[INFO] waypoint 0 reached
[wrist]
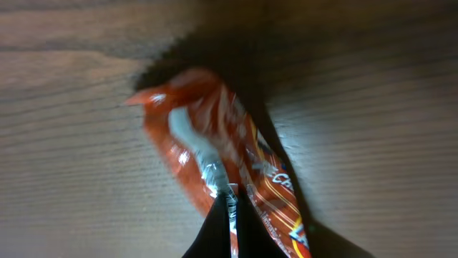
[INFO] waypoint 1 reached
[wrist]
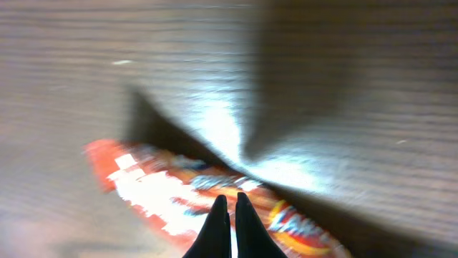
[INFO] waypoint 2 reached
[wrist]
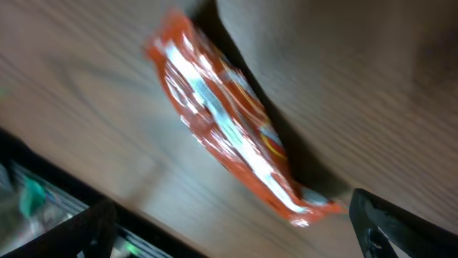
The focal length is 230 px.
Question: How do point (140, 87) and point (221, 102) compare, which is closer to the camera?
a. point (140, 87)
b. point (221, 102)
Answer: b

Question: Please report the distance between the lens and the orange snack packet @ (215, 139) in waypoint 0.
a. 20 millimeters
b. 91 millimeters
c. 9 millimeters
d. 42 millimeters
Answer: b

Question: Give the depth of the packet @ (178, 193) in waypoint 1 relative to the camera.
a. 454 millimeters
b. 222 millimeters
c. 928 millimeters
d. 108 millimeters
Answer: d

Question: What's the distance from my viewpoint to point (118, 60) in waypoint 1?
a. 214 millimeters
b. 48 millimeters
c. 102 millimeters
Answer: c

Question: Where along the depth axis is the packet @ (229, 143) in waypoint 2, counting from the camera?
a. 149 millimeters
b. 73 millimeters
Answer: a

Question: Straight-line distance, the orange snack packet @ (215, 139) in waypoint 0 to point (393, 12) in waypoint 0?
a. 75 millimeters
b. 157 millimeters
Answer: a

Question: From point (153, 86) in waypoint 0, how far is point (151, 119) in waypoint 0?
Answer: 14 millimeters

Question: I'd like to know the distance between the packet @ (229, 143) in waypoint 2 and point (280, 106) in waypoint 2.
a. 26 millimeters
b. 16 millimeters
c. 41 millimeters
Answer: c

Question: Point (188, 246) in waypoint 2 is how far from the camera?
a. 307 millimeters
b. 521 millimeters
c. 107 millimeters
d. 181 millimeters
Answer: a

